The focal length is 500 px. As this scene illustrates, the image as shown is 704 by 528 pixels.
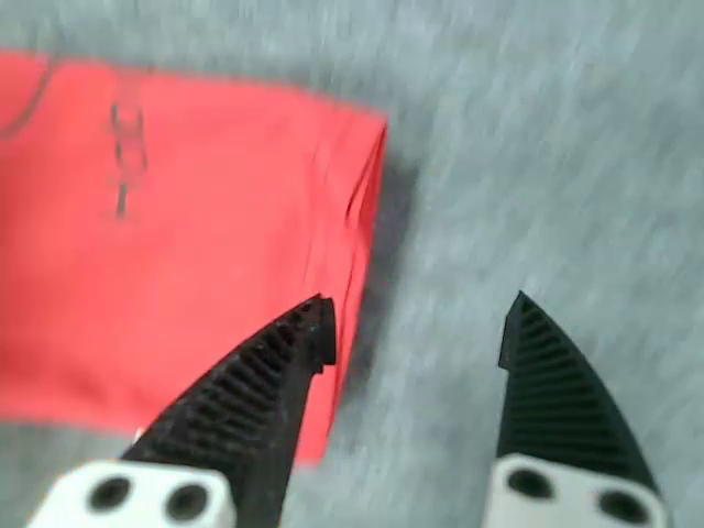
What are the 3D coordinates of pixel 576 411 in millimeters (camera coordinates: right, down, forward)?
(41, 27, 89)

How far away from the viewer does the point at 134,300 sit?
0.722 feet

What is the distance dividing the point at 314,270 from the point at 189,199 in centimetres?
6.0

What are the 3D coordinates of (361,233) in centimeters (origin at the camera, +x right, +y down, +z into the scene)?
(0.6, -0.9, 19.9)

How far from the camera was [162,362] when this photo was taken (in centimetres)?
22.6

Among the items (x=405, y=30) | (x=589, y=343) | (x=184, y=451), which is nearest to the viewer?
(x=184, y=451)

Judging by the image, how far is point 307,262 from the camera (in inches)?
8.48

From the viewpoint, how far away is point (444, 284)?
22.0 cm

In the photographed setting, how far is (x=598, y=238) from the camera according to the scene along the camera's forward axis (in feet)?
0.71

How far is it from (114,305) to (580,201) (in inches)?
8.13

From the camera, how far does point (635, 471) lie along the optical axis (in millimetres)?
76

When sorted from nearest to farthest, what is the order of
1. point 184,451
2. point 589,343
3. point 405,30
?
point 184,451
point 405,30
point 589,343

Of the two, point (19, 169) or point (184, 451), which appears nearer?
point (184, 451)

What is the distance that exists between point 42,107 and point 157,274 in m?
0.08

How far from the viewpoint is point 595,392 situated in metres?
0.09

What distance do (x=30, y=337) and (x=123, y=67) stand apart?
0.12 m

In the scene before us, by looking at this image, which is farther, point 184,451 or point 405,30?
point 405,30

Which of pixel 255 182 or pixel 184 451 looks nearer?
pixel 184 451

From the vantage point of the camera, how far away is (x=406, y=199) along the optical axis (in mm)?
212

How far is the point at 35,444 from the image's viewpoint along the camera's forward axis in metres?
0.23

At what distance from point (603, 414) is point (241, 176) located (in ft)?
0.53

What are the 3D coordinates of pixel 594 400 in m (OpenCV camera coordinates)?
(0.045, 0.026, 0.090)

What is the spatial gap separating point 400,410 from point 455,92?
142mm
